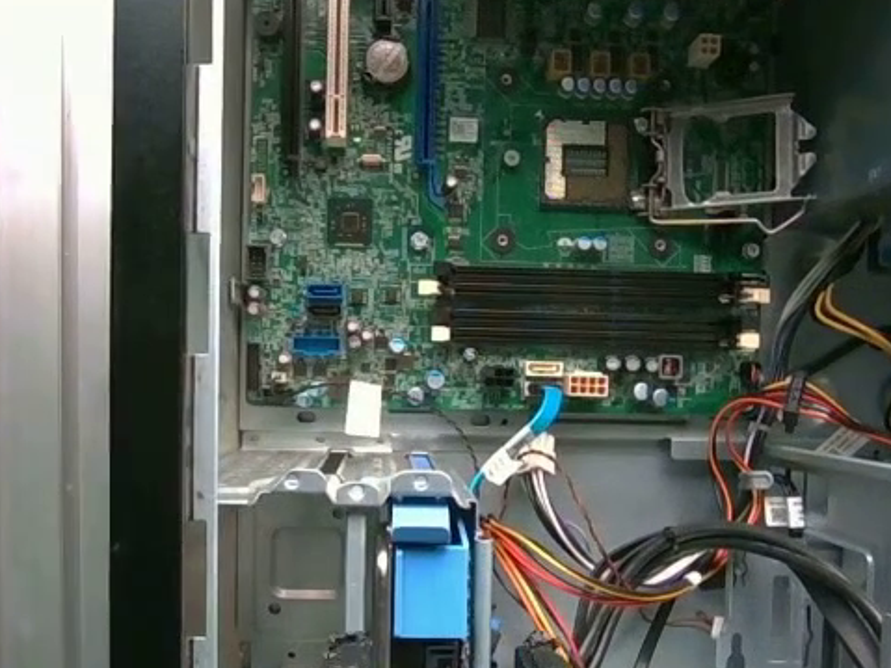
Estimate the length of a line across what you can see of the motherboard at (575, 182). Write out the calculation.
Real size: about 24.6 cm
Endpoints: (250, 182), (798, 182)
Size in the image = 798 - 250 = 548 px
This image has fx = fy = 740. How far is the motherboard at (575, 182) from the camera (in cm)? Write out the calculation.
Depth = focal length * real size / size in the image = 740 * 24.6 / 548 = 33.2 cm
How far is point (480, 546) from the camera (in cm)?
21.8
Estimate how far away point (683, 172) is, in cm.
34.1
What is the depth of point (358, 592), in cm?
21.2
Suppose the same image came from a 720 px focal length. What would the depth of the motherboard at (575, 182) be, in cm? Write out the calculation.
Depth = focal length * real size / size in the image = 720 * 24.6 / 548 = 32.3 cm
